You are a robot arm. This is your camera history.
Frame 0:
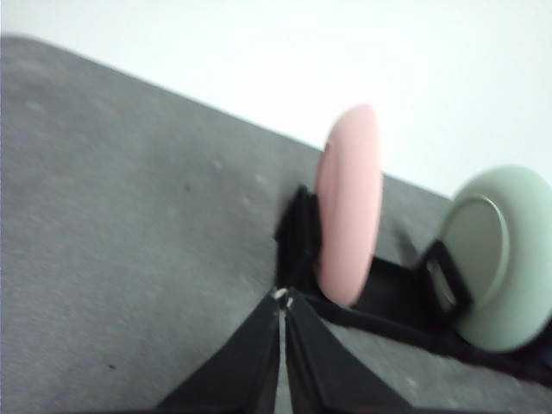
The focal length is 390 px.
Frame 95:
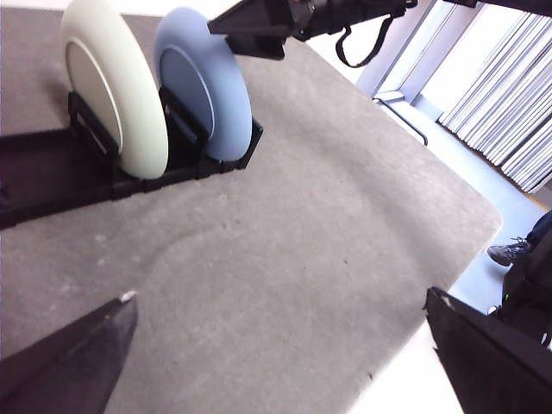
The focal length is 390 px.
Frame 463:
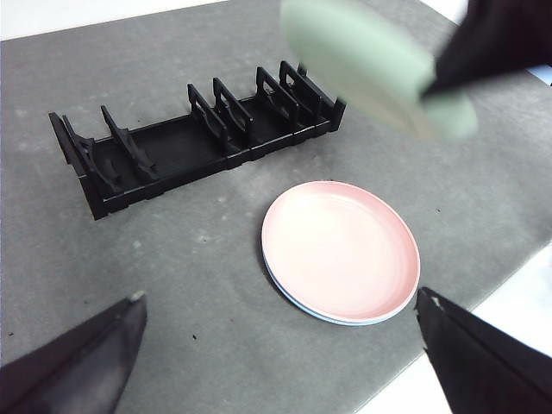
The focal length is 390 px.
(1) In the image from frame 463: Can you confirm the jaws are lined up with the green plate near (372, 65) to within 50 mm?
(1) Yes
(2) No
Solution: (2)
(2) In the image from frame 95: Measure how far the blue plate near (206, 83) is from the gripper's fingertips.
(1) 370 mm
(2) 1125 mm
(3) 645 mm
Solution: (1)
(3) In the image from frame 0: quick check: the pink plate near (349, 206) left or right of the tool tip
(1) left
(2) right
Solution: (2)
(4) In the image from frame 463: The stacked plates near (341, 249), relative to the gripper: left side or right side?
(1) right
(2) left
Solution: (1)
